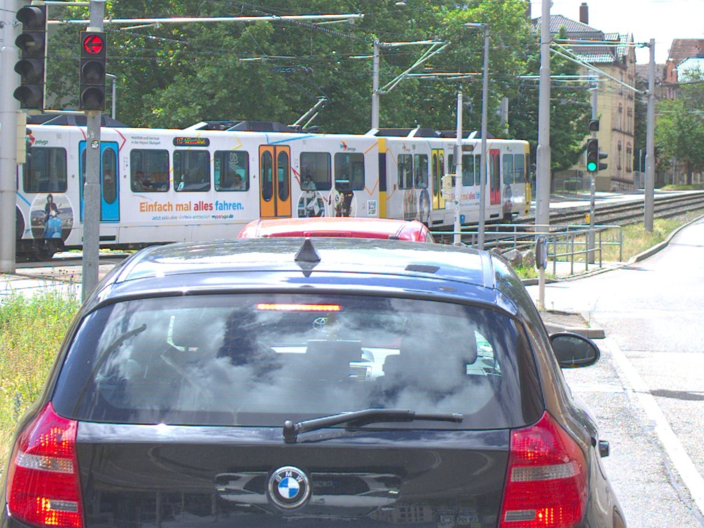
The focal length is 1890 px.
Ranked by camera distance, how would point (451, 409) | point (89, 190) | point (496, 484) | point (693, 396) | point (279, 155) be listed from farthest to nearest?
point (279, 155)
point (89, 190)
point (693, 396)
point (451, 409)
point (496, 484)

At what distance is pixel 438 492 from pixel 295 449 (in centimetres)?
35

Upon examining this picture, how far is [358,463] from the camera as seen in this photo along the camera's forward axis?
4.41 meters

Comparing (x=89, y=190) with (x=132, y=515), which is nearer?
(x=132, y=515)

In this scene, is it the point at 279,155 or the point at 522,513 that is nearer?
the point at 522,513

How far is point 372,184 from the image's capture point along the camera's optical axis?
58046 millimetres

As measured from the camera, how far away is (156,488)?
4428 millimetres

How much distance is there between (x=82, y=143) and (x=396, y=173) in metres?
13.7

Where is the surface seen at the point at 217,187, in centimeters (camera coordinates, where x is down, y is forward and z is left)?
(-208, 5200, 370)

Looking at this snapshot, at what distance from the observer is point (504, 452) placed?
4.44 meters

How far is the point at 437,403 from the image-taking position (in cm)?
507

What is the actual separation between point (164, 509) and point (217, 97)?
67931 mm

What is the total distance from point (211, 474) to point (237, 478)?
8cm

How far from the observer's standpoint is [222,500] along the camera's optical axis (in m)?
4.40

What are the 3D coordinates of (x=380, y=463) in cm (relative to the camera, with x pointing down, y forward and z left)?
(46, 441, -7)

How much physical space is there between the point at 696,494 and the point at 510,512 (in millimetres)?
6348

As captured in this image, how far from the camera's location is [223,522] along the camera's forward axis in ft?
14.2

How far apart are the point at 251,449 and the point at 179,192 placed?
4618 centimetres

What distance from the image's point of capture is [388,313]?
4.68m

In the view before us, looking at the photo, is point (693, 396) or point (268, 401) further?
point (693, 396)

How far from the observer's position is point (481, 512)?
4390 millimetres

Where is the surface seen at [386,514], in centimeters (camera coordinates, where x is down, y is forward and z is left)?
(58, 442, -8)

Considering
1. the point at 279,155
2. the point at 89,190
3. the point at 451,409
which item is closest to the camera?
the point at 451,409
